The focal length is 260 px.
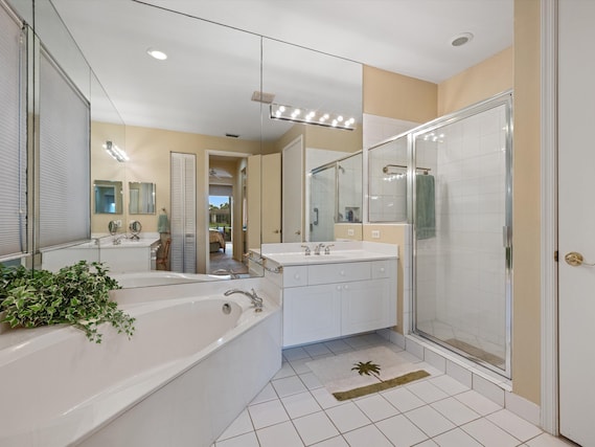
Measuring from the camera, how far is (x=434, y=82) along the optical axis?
288 cm

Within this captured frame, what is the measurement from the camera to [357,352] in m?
2.21

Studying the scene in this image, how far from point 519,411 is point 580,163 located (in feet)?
4.55

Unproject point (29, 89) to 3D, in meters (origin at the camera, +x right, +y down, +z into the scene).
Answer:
(-1.63, -0.82, 1.60)

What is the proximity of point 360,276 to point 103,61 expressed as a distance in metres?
2.64

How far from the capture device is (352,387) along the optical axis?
1.73 meters

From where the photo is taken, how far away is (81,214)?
6.14 feet

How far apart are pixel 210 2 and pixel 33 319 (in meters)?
2.21

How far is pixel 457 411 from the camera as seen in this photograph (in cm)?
151

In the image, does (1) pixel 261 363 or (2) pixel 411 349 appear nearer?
(1) pixel 261 363

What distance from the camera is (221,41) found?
2.08 meters

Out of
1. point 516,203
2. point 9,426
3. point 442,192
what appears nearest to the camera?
point 9,426

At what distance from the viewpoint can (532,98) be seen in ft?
4.55

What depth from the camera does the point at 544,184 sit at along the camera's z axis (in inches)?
52.5

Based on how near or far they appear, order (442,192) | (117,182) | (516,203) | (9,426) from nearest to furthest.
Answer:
(9,426), (516,203), (117,182), (442,192)

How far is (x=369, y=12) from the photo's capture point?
6.21 ft

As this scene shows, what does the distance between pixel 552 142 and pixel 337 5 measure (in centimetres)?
162

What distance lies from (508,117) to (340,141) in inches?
53.3

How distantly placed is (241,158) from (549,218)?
2122 mm

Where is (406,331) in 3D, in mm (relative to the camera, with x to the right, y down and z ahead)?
(972, 961, 2276)

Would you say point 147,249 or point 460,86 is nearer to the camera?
point 147,249

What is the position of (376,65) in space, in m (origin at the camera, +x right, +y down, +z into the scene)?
(0.81, -1.61, 2.61)
